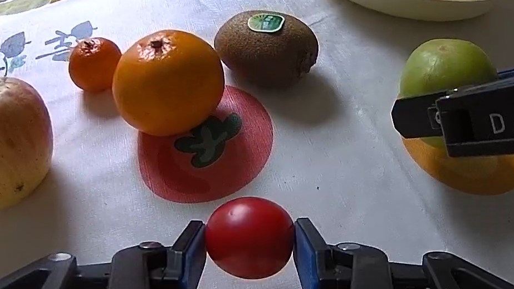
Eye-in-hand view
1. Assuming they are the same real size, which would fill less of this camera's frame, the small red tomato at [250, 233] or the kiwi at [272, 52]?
The kiwi.
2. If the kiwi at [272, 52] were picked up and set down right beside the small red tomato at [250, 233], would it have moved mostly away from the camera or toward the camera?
Toward the camera.
